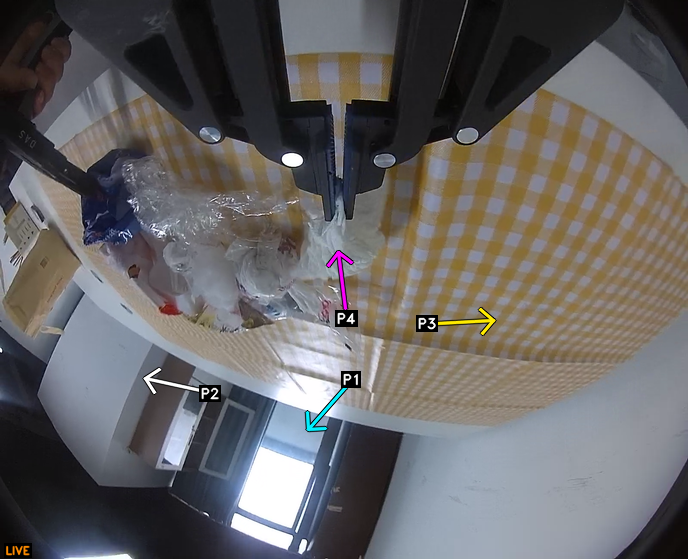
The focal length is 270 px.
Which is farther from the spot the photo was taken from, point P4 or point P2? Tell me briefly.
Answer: Looks like point P2.
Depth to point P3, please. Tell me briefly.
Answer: Maybe 0.22 m.
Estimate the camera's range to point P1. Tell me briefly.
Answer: Around 3.10 m.
